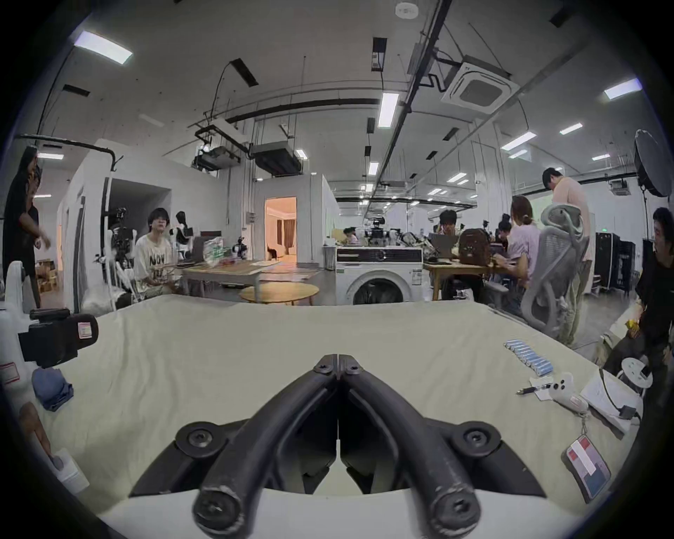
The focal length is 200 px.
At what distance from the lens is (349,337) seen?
63.8 cm

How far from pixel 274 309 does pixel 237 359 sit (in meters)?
0.46

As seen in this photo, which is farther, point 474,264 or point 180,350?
point 474,264

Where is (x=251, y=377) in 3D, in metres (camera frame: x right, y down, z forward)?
(-0.204, 0.257, 0.407)

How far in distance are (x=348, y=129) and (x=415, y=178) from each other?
349.4cm

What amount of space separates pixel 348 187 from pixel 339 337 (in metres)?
8.13

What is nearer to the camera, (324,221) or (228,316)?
(228,316)

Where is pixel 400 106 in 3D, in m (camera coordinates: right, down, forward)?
(1.344, -3.440, 3.150)

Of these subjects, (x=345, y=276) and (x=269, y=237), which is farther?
(x=269, y=237)

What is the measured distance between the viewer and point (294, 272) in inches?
212.01

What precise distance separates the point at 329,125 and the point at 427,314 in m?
7.29

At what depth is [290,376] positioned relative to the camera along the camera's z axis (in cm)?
42.7

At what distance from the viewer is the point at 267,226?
21.686 ft

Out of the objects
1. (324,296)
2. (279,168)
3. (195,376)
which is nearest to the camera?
(195,376)

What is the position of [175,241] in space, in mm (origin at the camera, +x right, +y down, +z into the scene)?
(-2925, -512, 2829)

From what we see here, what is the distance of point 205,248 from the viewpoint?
3.527ft

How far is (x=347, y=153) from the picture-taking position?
7.39m

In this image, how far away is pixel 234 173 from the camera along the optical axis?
532.8 cm

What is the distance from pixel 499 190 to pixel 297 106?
6.14 meters

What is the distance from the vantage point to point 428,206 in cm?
744.5

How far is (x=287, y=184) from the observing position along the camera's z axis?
6024 millimetres

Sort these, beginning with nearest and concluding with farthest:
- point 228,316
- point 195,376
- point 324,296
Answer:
point 195,376, point 228,316, point 324,296

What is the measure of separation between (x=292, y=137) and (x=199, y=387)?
311.40 inches
